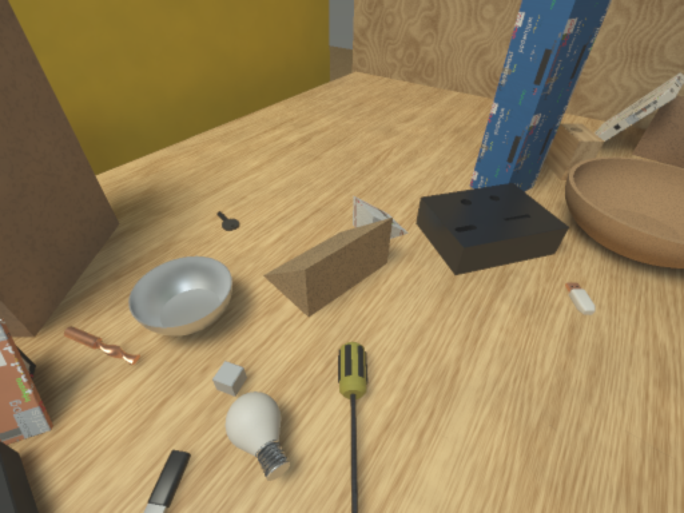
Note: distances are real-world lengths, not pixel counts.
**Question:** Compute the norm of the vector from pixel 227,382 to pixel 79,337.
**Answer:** 15 cm

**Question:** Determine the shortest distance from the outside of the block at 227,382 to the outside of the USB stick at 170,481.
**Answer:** 5 cm

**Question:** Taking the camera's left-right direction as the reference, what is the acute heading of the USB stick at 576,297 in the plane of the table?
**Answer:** 88 deg

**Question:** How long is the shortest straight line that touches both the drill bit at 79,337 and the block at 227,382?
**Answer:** 8 cm

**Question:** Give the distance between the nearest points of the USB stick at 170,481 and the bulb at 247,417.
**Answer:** 3 cm

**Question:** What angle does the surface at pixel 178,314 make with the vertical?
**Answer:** 90 deg

